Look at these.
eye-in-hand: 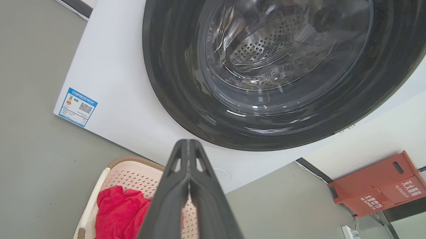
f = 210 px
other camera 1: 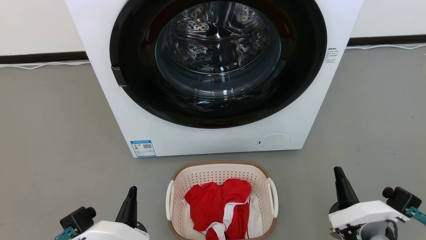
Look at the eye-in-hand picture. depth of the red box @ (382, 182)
134.7 centimetres
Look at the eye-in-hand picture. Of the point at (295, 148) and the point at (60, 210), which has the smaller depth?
the point at (60, 210)
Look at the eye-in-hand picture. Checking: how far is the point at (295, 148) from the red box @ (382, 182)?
116.2 centimetres
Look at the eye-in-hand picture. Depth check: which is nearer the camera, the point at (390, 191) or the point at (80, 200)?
the point at (80, 200)
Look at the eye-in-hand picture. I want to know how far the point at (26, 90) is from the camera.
48.6 centimetres
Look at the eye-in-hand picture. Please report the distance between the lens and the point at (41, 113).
48.5 centimetres
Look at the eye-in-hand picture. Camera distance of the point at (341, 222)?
136.2 centimetres
